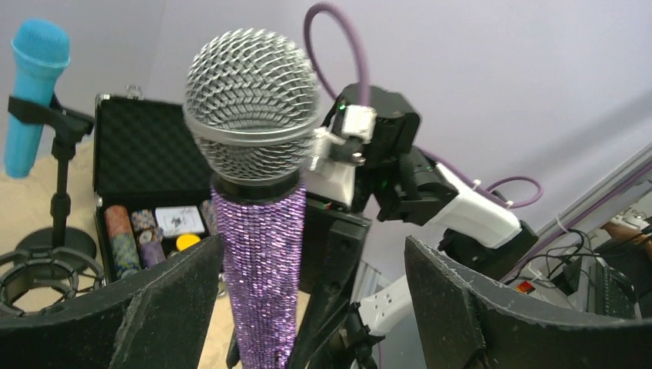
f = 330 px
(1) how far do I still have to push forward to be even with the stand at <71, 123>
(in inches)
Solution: The remaining forward travel before the fingers are even with the stand at <71, 123> is 10.0 in.
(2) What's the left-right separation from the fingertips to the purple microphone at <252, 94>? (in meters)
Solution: The arm's lateral step to align the jaws with the purple microphone at <252, 94> is 0.015 m left.
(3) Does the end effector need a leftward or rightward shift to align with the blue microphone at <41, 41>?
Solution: The blue microphone at <41, 41> is positioned to the gripper's left.
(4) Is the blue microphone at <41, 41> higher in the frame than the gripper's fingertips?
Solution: Yes.
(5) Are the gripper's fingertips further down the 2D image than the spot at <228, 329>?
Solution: No.
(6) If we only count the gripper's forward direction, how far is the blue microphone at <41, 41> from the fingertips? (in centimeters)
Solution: Along the gripper's pointing direction, the blue microphone at <41, 41> lies ahead of the fingertips by 27.1 cm.
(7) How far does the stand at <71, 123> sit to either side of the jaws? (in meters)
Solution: The arm's lateral step to align the jaws with the stand at <71, 123> is 0.318 m left.
